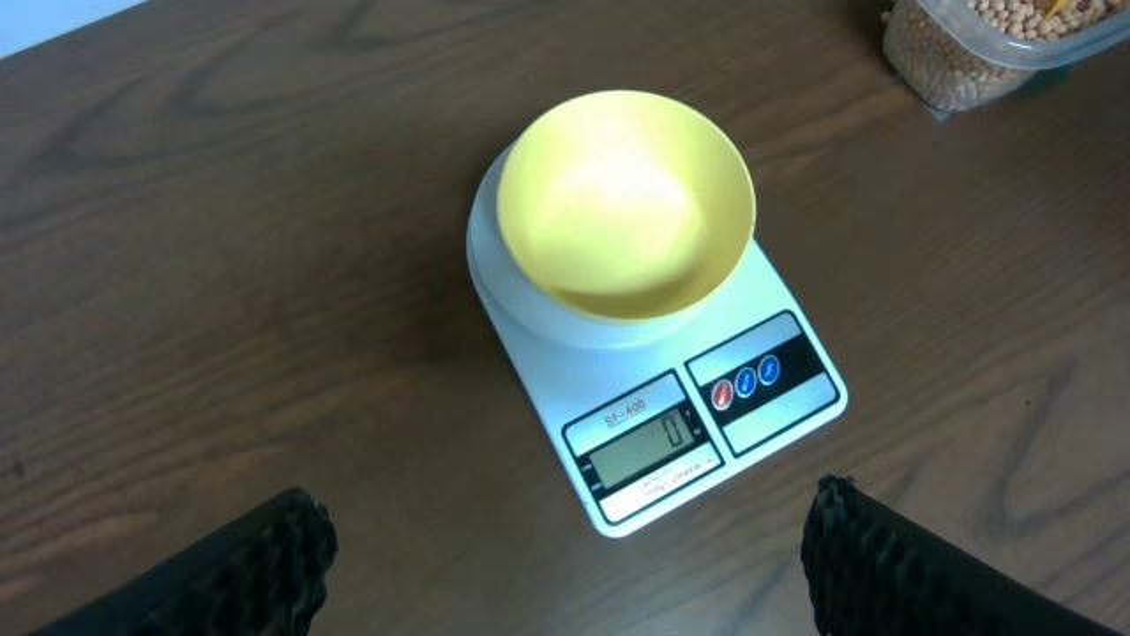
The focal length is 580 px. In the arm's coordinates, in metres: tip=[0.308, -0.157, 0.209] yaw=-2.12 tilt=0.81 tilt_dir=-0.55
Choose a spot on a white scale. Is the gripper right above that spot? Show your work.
White scale: pixel (673, 398)
Where the gripper would land: (566, 529)
Offset right in the picture ~ 0.055 m
Offset up in the picture ~ 0.064 m
Picture right, in the arm's axes = (cos(yaw), sin(yaw)) = (cos(-2.12), sin(-2.12)) = (-0.522, -0.853)
Picture up, in the arm's axes = (-sin(yaw), cos(yaw)) = (0.853, -0.522)
Move = offset right * picture right + offset up * picture up = 0.055 * (-0.522, -0.853) + 0.064 * (0.853, -0.522) = (0.026, -0.080) m
Goal = tip + move = (0.308, -0.157) + (0.026, -0.080) = (0.334, -0.237) m
Length of the move = sqrt(0.026**2 + (-0.080)**2) = 0.084 m
Lined up (within 0.02 m)? 0.084 >= 0.02, so no
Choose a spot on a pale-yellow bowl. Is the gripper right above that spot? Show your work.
Pale-yellow bowl: pixel (625, 188)
Where the gripper would land: (566, 529)
Offset right in the picture ~ 0.030 m
Offset up in the picture ~ 0.175 m
Picture right, in the arm's axes = (cos(yaw), sin(yaw)) = (cos(-2.12), sin(-2.12)) = (-0.522, -0.853)
Picture up, in the arm's axes = (-sin(yaw), cos(yaw)) = (0.853, -0.522)
Move = offset right * picture right + offset up * picture up = 0.030 * (-0.522, -0.853) + 0.175 * (0.853, -0.522) = (0.134, -0.117) m
Goal = tip + move = (0.308, -0.157) + (0.134, -0.117) = (0.442, -0.274) m
Length of the move = sqrt(0.134**2 + (-0.117)**2) = 0.178 m
Lined up (within 0.02 m)? 0.178 >= 0.02, so no
